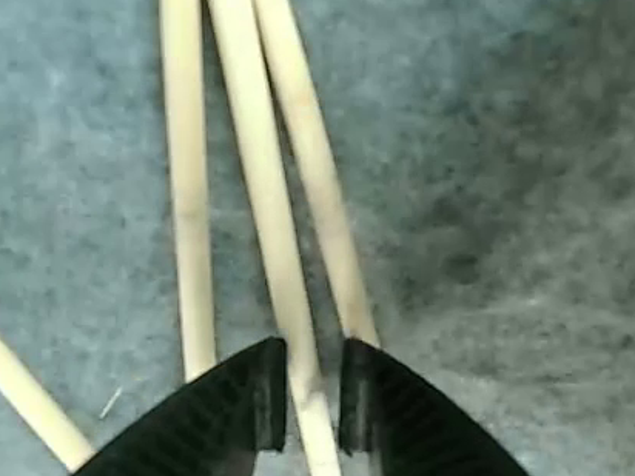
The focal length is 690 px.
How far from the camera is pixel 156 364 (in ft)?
0.424

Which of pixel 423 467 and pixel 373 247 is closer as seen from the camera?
pixel 423 467

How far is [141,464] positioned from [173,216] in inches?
1.57

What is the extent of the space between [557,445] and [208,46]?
0.096m

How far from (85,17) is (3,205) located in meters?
0.035

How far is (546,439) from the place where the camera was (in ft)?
0.429

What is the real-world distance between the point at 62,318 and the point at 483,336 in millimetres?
75

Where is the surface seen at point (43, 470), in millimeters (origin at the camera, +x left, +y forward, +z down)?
(55, 143, 47)

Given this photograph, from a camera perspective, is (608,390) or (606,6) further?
(608,390)

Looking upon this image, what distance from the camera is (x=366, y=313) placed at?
0.394 ft

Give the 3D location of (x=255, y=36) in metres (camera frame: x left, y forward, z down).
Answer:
(0.009, 0.099, -0.029)

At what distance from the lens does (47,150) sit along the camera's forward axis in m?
0.111

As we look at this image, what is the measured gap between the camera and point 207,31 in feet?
0.331

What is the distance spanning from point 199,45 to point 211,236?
1.24 inches

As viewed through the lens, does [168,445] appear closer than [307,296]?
Yes

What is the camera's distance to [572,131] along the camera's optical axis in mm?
104

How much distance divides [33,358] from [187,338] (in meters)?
0.030

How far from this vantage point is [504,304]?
0.388ft

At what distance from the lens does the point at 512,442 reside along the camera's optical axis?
13.2 cm

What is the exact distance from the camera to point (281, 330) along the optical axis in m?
0.122

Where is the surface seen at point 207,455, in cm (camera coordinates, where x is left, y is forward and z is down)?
(1.5, 9.7, 3.0)
